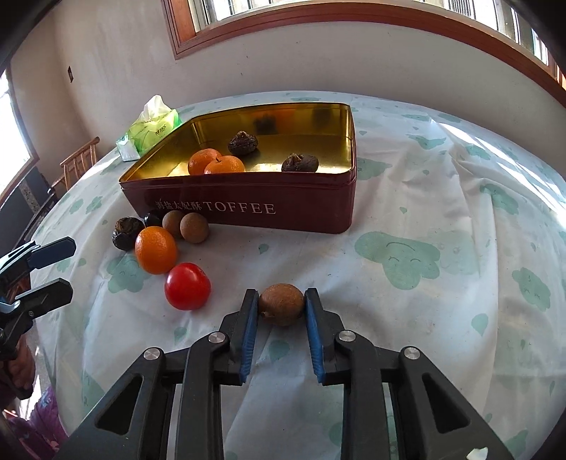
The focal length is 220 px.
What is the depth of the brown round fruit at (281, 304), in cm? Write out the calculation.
True span ≈ 2.3 cm
Edge pixels: (281, 283), (281, 326)
Span in the image = 326 - 283 = 43 px
Depth = focal length × true span / span in the image = 220 × 2.3 / 43 = 11.8 cm
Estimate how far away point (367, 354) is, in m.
0.07
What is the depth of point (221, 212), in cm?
17.2
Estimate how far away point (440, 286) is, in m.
0.12
